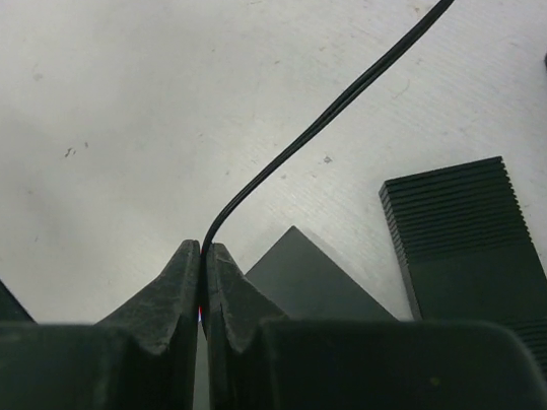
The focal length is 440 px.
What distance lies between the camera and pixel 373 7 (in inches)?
12.99

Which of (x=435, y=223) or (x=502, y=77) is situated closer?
(x=435, y=223)

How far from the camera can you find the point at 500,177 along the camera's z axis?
10.35 inches

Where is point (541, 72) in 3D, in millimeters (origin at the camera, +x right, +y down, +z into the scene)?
(169, -85, 304)

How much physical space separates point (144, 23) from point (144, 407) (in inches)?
14.44

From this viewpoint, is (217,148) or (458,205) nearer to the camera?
(458,205)

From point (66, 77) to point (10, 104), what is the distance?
56 mm

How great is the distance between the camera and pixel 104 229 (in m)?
0.312

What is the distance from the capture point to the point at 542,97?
0.300m

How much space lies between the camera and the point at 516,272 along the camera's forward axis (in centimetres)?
25.0

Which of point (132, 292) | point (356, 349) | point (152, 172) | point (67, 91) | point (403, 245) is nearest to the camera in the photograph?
point (356, 349)

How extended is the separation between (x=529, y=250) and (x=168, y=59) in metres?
0.273

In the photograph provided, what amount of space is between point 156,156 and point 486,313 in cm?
23.0

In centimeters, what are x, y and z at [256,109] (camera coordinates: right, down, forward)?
(-1.3, -7.0, 32.1)

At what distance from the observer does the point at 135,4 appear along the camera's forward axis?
35.9 cm

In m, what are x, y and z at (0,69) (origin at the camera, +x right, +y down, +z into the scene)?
(-0.244, -0.122, 0.361)

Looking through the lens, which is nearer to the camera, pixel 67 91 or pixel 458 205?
pixel 458 205

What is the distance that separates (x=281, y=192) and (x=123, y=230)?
117 mm

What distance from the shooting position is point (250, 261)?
11.58 inches

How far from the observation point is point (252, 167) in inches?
12.20

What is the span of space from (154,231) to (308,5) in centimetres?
20.5

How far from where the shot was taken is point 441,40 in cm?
31.7

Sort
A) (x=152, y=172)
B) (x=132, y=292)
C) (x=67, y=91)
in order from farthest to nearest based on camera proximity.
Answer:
(x=67, y=91)
(x=152, y=172)
(x=132, y=292)
